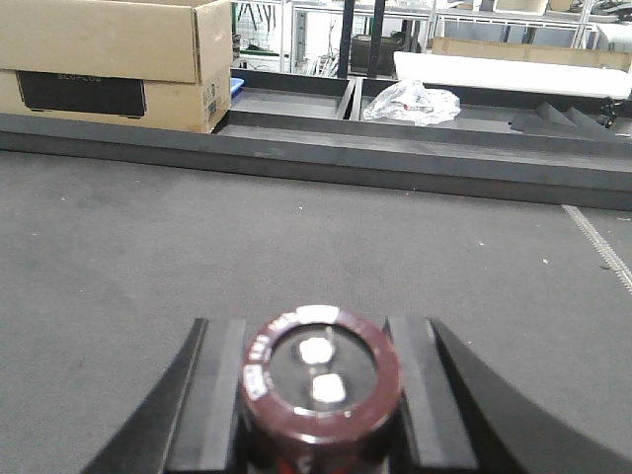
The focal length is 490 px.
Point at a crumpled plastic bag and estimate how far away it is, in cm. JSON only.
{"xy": [410, 102], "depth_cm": 165.3}
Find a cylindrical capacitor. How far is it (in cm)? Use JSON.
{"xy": [321, 379], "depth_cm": 8.6}
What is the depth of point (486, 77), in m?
2.119
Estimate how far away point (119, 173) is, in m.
0.947
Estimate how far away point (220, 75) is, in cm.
108.6
